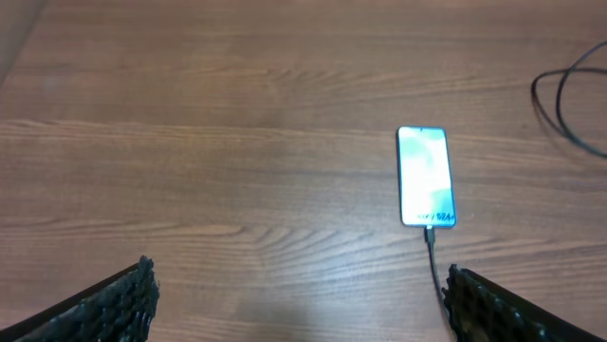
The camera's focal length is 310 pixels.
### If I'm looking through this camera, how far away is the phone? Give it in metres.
Around 0.465 m.

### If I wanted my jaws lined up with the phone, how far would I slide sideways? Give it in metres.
Something like 0.181 m to the right.

